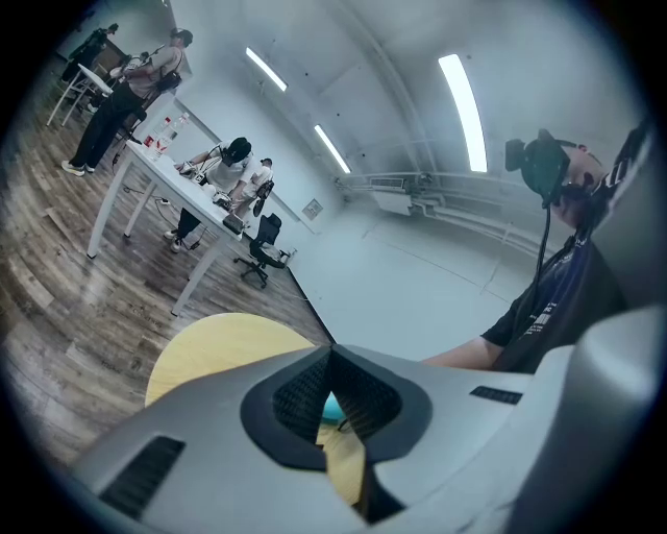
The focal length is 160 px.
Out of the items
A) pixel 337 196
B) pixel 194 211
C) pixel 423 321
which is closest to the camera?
pixel 194 211

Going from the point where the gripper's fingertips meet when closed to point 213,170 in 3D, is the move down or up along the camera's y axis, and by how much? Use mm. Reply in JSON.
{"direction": "up", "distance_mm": 1299}

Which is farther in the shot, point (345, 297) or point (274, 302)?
point (345, 297)

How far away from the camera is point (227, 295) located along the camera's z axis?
1.961m

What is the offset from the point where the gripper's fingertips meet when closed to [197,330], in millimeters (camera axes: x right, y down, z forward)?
(-357, 113, 200)

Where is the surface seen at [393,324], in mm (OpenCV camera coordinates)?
(1171, 1193, 2901)

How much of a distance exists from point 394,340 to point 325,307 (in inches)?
78.73

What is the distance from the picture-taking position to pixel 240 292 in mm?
2288

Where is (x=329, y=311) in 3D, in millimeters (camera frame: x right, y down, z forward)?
(-117, 1205, 3972)

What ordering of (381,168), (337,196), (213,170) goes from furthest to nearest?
(337,196) > (381,168) > (213,170)

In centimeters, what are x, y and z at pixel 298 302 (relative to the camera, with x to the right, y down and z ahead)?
(-95.2, 101.5, 405.9)

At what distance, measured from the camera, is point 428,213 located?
311.5 cm

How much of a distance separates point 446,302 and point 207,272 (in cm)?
402.5

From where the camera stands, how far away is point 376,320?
3.150 metres

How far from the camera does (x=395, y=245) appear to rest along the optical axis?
3.908m

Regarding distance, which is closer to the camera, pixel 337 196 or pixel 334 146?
pixel 334 146

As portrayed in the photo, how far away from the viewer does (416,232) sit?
12.274 ft

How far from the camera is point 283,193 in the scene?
532.8 cm

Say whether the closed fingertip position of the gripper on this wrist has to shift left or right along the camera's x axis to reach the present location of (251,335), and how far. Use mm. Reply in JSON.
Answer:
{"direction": "left", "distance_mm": 288}

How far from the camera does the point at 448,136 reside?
2091mm

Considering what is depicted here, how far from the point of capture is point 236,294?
2152 millimetres

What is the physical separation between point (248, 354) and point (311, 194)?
6.252m

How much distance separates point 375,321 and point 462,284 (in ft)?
6.162

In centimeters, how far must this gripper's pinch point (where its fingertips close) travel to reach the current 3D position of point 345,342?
358.1

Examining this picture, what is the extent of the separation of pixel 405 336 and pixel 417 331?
9.22 inches

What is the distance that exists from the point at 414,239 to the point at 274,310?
3557 millimetres

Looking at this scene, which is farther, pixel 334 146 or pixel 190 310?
pixel 334 146
